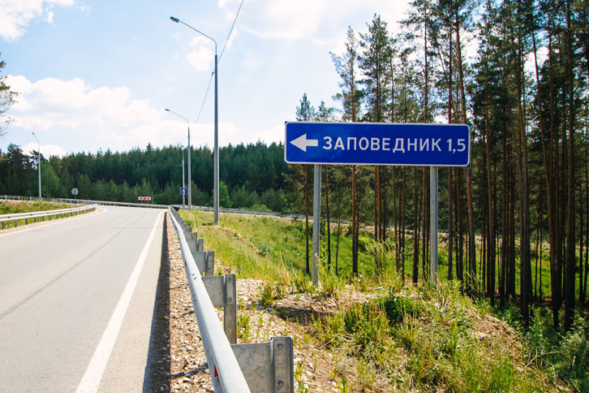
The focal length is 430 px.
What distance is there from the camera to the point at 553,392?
546cm

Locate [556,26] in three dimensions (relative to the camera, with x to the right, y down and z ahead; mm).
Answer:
(10050, -6508, 19367)

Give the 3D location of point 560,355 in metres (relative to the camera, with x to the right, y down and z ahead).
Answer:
(7.11, 4.39, 12.61)

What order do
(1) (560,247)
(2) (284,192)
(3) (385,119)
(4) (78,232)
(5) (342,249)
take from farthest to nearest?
(2) (284,192), (5) (342,249), (3) (385,119), (1) (560,247), (4) (78,232)

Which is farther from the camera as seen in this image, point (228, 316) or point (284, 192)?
point (284, 192)

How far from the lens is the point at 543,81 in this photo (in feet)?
72.6

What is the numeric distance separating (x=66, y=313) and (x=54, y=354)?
170cm

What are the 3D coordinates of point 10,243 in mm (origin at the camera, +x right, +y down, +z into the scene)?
(-9623, 1573, 13423)

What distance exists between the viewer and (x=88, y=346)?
453cm

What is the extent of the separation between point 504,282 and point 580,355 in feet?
36.4

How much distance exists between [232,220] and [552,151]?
86.0ft

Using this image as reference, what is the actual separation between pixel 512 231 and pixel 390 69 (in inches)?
495

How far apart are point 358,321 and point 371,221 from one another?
54.3m

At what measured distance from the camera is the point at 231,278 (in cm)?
433

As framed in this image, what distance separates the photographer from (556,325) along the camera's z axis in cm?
2232

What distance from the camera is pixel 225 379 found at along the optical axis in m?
1.98

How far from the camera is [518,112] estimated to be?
65.3 ft

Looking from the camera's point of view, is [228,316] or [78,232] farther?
[78,232]

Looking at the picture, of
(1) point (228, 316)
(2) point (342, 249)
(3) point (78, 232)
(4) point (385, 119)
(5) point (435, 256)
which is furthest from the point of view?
(2) point (342, 249)

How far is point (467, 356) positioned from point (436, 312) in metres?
1.01

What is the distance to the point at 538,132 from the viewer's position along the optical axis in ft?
89.9

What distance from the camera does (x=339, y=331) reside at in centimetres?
542

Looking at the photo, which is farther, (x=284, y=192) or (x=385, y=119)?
(x=284, y=192)
